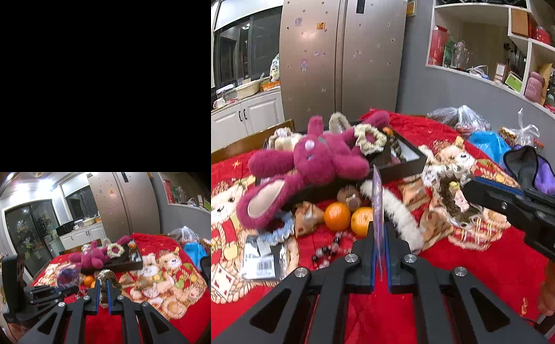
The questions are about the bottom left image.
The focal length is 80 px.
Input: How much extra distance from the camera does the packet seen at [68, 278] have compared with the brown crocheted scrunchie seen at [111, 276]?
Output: 0.9in
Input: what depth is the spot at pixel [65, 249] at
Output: 84.8in
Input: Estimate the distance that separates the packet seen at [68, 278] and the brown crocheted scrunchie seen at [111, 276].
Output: 3.6in
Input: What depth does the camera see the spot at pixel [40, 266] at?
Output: 58.4in
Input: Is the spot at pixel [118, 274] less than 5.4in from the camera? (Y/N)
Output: N
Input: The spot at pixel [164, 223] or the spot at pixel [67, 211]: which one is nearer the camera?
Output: the spot at pixel [164, 223]
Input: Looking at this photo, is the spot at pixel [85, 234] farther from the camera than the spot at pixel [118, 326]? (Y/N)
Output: Y
